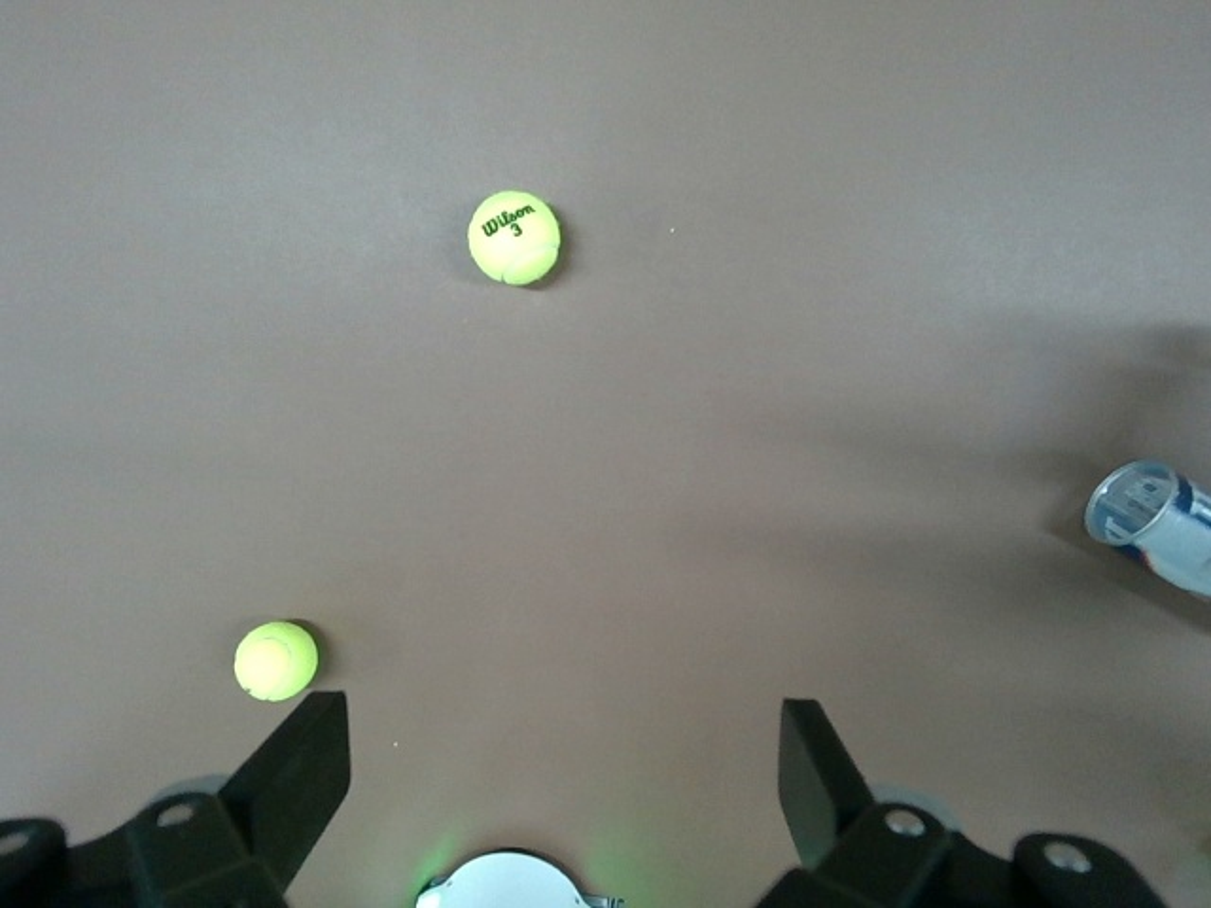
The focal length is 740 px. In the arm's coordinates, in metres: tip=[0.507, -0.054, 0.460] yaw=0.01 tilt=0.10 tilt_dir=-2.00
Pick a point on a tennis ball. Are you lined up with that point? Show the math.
Tennis ball: at (515, 227)
Where the gripper would land: (622, 438)
Offset right in the image ≈ -0.073 m
Offset up in the image ≈ 0.166 m
Image right, in the arm's axes = (cos(yaw), sin(yaw)) = (cos(0.01), sin(0.01)) = (1.000, 0.010)
Image up, in the arm's axes = (-sin(yaw), cos(yaw)) = (-0.010, 1.000)
Move = offset right · image right + offset up · image up = -0.073 · (1.000, 0.010) + 0.166 · (-0.010, 1.000) = (-0.075, 0.165) m
Goal = tip + move = (0.507, -0.054) + (-0.075, 0.165) = (0.432, 0.111) m
Distance to move = √((-0.075)² + 0.165²) = 0.181 m
Lined up (within 0.02 m)? 0.181 ≥ 0.02, so no
